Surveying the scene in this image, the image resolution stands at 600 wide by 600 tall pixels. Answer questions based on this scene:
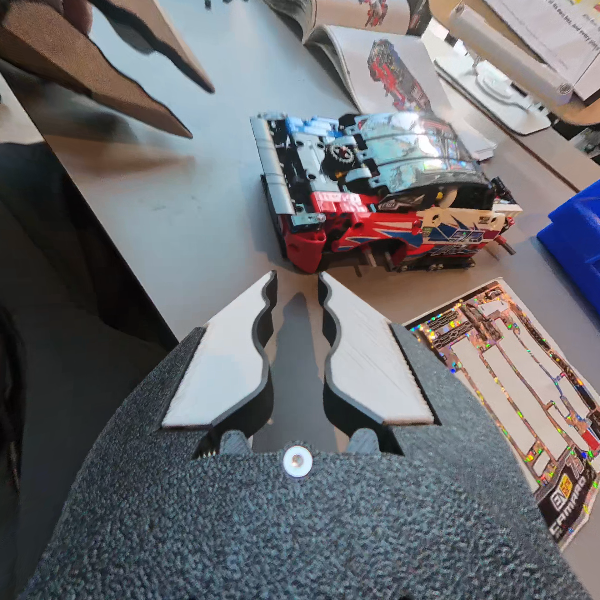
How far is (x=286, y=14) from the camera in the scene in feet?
1.266

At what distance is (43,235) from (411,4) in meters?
0.701

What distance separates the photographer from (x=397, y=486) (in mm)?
48

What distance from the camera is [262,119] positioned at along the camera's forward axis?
0.594 feet

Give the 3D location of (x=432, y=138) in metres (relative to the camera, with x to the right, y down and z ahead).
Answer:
(0.099, -0.120, 0.188)

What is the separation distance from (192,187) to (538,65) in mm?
497

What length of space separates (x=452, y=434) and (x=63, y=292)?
0.302m

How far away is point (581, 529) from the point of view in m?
0.162

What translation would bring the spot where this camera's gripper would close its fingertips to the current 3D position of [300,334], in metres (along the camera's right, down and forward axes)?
(0.001, 0.037, 0.018)

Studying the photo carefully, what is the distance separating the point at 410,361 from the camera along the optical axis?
0.080 meters

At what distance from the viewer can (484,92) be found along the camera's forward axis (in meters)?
0.468

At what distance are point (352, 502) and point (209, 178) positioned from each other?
9.01 inches

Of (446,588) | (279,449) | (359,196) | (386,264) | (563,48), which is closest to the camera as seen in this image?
(446,588)

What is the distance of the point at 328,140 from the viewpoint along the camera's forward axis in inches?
7.34

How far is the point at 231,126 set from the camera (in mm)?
244

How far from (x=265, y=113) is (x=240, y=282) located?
12.6 cm

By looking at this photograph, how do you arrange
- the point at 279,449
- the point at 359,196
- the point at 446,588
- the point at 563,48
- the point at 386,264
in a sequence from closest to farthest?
the point at 446,588 → the point at 279,449 → the point at 359,196 → the point at 386,264 → the point at 563,48

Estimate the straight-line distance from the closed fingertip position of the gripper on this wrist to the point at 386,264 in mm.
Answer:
103

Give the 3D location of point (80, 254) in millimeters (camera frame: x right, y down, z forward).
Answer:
(-232, -48, 266)

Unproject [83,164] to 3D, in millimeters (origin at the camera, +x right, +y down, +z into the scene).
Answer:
(-156, -98, 182)

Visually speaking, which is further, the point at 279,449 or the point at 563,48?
the point at 563,48

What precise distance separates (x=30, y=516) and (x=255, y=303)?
195 mm

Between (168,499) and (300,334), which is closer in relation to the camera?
(168,499)

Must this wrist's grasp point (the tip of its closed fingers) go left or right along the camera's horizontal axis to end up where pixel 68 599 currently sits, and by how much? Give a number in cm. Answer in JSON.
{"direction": "left", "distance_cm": 3.3}

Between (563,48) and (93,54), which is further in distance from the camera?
(563,48)

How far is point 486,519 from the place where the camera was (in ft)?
0.145

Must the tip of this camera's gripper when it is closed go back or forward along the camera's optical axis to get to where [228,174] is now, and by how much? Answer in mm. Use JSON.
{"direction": "forward", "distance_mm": 63}
